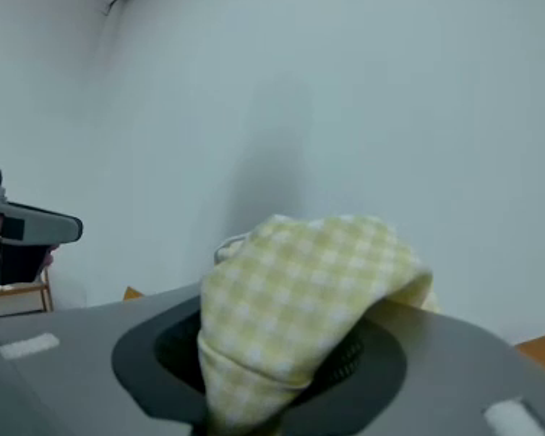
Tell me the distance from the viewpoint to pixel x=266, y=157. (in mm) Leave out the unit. 632
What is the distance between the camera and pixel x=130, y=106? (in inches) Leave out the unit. 36.1
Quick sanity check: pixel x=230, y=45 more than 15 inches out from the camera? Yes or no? Yes
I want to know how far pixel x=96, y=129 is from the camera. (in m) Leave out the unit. 1.100
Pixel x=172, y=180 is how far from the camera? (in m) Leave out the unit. 0.804
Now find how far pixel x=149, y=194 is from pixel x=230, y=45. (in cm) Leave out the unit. 69.8
